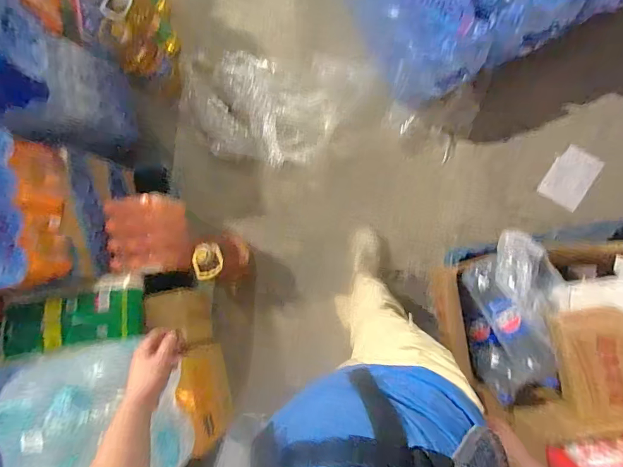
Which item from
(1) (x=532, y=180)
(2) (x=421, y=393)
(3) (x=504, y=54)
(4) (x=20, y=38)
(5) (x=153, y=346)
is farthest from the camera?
(1) (x=532, y=180)

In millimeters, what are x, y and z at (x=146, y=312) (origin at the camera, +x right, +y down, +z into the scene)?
(-508, 245, 1219)

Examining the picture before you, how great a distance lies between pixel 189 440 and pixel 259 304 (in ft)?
1.826

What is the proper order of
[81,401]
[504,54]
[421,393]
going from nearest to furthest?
[421,393]
[81,401]
[504,54]

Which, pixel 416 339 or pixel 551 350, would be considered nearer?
pixel 416 339

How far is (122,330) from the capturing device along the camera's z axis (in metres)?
1.147

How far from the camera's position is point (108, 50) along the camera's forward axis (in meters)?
1.356

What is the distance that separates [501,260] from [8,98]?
123.1cm

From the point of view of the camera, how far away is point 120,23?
1359mm

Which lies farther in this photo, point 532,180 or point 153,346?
point 532,180

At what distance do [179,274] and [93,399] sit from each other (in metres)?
0.506

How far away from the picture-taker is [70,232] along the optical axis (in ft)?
3.612

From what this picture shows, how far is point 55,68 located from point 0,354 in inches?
32.11

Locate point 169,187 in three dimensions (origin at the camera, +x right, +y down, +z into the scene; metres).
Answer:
(-0.532, -0.174, 1.480)

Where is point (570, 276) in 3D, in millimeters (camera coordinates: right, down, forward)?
(618, 103, 941)

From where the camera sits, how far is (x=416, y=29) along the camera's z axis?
3.598ft

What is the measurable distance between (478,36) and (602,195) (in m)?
0.829

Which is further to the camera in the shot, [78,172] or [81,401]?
[78,172]

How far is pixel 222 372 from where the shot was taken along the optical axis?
1.323 metres

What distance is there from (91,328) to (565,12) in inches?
63.00

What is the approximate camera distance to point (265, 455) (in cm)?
40.0

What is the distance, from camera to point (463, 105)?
1392 millimetres

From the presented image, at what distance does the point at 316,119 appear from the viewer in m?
1.507
